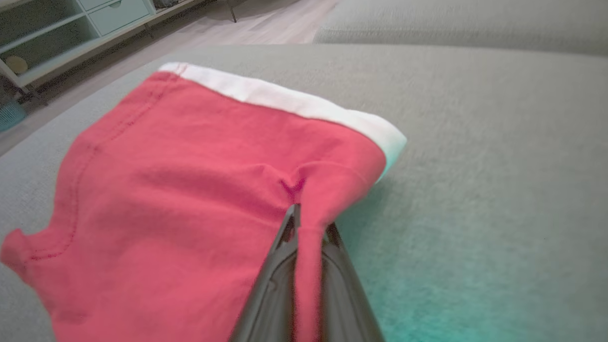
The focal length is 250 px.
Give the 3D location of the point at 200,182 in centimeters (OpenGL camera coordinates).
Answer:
(-4.9, -0.6, -11.6)

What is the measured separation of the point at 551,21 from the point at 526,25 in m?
0.034

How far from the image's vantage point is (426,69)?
0.722 feet

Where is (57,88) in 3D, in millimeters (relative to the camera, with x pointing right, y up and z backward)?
(-1672, 562, -1644)

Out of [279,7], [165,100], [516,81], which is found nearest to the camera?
[165,100]

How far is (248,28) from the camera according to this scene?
5.770ft

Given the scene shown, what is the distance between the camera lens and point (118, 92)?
33.0 cm

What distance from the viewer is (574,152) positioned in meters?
0.128

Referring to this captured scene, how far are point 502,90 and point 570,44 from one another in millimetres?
296

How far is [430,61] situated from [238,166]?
207mm

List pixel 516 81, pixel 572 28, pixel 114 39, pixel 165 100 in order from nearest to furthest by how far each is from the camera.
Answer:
pixel 165 100
pixel 516 81
pixel 572 28
pixel 114 39

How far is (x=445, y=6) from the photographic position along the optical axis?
16.32 inches

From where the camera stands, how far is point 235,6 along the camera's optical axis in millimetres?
2304

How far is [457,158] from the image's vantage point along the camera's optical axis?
139 millimetres

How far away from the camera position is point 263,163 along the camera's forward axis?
125 millimetres

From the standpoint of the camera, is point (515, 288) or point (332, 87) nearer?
point (515, 288)

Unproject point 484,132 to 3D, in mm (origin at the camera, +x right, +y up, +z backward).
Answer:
(109, 23, -149)

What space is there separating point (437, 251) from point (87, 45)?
2.264 m

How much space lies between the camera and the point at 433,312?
0.090 m

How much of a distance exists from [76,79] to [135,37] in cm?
70.1

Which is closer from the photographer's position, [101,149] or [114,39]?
[101,149]

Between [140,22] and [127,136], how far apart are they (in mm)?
2271
